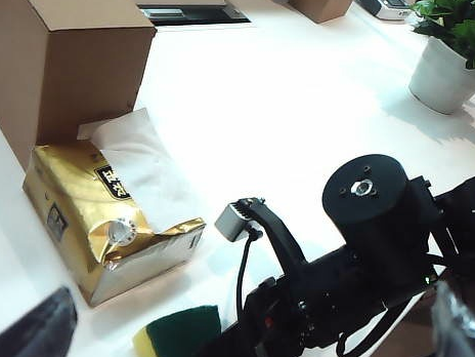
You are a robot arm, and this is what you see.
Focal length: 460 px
Query: In the camera image, does the tissue pack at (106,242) fail to be on the gripper's right?
Result: yes
Query: Swiping the tissue pack away from the gripper: left or right, from the camera's view?
Result: left
Query: Measuring in pixels up from the bottom edge of the photo, is the sponge at a greater height than the tissue pack?
Result: no
Query: If the two vertical halves of the frame changed places, would the box at (58,40) be found to the left of the centre line?
Result: no
Query: If the photo is trimmed a little at a time from the bottom, which of the sponge or the tissue pack gets cut off first?
Result: the sponge
Query: To slide the box at (58,40) toward the centre of the photo, which side of it should you push on, left or right?
Result: left
